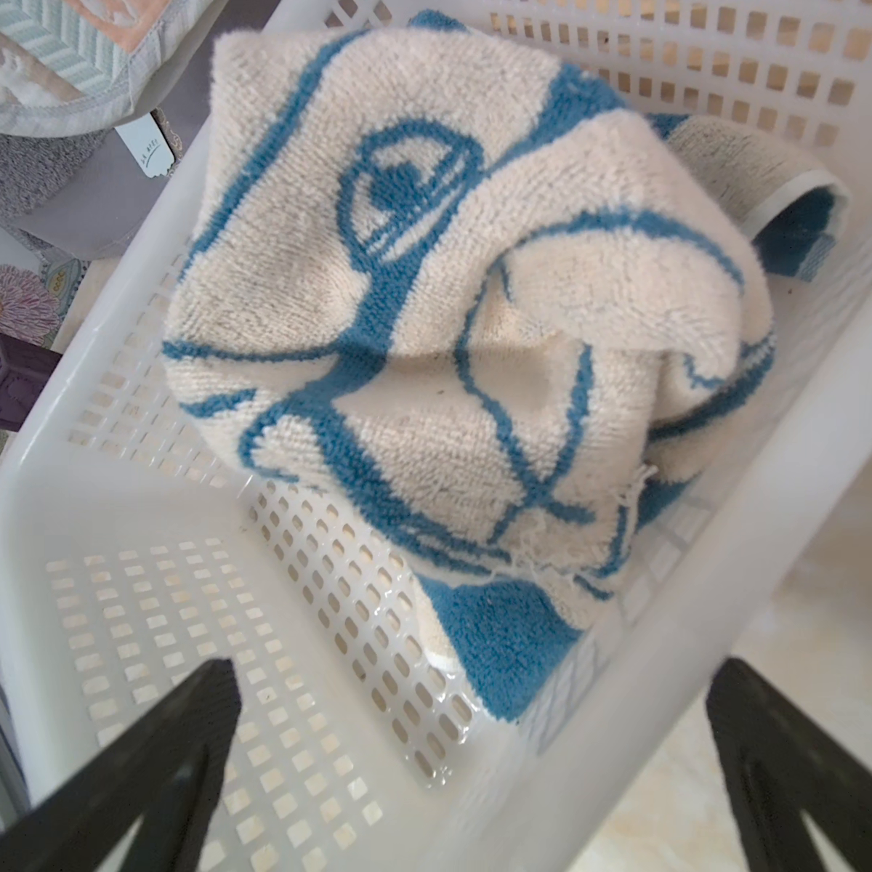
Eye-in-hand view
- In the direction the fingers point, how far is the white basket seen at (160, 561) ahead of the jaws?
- 0.134 meters
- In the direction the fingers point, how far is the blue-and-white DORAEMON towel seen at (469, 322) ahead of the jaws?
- 0.059 meters
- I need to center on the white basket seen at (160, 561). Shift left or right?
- left
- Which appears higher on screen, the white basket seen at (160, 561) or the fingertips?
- the white basket seen at (160, 561)
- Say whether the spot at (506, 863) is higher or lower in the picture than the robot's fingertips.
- lower
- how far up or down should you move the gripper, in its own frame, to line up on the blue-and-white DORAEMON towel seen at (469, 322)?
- up: 0.053 meters
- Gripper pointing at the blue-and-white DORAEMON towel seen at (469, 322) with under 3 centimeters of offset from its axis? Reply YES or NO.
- NO
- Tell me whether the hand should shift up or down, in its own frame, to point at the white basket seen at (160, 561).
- down
